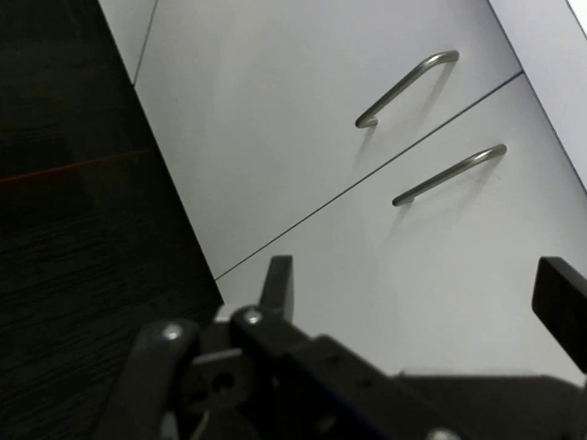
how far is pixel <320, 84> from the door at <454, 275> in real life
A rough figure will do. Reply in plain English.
Pixel <320, 84> lies at a distance from the door at <454, 275> of about 24cm.
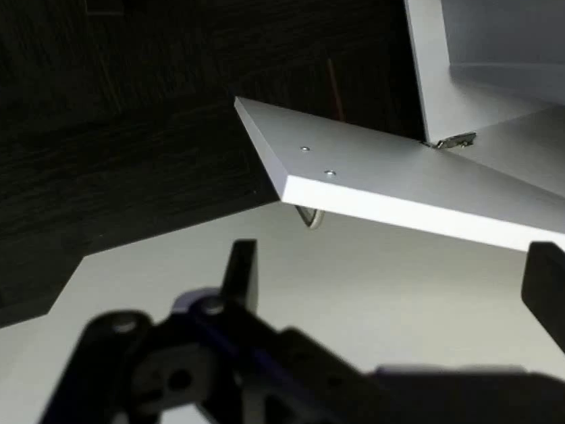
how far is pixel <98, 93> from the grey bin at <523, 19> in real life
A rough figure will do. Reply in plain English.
Pixel <98, 93> lies at a distance from the grey bin at <523, 19> of about 90cm.
